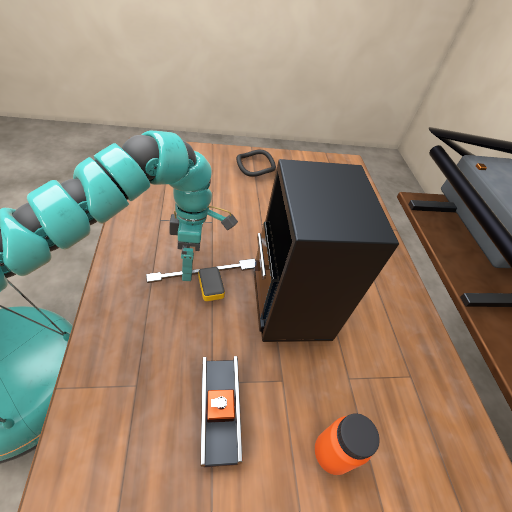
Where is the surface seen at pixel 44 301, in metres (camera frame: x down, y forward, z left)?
(0.213, 1.575, 0.992)

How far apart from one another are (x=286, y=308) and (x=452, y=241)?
0.648 meters

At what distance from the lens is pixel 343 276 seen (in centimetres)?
55.1

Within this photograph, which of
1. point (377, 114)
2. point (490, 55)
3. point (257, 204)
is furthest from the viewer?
point (377, 114)

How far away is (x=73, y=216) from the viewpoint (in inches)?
19.10

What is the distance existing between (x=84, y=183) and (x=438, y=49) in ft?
9.157

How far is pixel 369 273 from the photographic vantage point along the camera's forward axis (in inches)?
21.66

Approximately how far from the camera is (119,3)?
203.2 cm

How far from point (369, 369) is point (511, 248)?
43.2cm

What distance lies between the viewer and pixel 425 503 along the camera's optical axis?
0.569 metres

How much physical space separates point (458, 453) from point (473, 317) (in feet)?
1.045

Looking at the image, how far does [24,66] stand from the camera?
224.8 cm

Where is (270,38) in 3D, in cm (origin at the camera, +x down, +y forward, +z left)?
(-145.1, 224.1, -9.7)

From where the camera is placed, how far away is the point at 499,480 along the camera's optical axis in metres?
0.608

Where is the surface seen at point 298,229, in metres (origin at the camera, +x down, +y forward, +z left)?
(-0.038, 0.488, -0.062)

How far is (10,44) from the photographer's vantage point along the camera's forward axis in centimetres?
214.7

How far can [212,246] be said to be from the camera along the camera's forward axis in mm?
877

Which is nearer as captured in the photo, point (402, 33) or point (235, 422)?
point (235, 422)

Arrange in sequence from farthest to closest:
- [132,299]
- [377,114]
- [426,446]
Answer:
[377,114], [132,299], [426,446]

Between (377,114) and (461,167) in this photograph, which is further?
(377,114)

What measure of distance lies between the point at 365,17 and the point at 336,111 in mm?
633

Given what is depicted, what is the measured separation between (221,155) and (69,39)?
1803 millimetres

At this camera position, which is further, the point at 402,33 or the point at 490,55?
the point at 402,33
